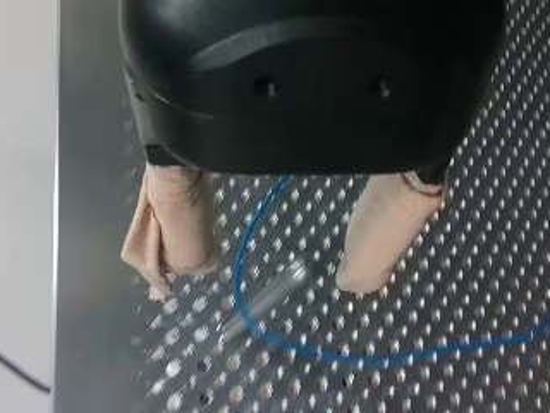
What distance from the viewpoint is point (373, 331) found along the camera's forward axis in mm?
385

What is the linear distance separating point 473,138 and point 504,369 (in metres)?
0.203

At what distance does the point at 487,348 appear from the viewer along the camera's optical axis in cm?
40.6

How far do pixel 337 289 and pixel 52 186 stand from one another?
218 millimetres

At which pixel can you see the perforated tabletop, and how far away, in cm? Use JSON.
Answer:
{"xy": [537, 214], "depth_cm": 47.3}

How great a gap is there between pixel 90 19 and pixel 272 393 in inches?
12.59

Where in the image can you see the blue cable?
[399, 357]

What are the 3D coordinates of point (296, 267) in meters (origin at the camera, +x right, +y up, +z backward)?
(0.009, -0.026, -0.224)

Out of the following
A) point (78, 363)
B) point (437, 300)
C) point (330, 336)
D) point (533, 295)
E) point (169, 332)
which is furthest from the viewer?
point (533, 295)

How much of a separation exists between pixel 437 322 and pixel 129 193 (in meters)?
0.250

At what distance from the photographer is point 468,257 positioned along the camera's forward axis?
1.423ft

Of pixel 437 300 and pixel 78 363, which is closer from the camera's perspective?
pixel 78 363

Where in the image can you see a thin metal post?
(270, 298)

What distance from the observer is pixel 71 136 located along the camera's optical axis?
378mm

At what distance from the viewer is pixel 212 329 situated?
0.352 metres

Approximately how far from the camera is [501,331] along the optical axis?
0.416 meters

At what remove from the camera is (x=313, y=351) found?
1.193ft

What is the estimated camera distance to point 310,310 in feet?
1.237

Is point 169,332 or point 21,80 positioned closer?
point 169,332

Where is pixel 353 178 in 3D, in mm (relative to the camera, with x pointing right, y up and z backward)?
(64, 23, -431)
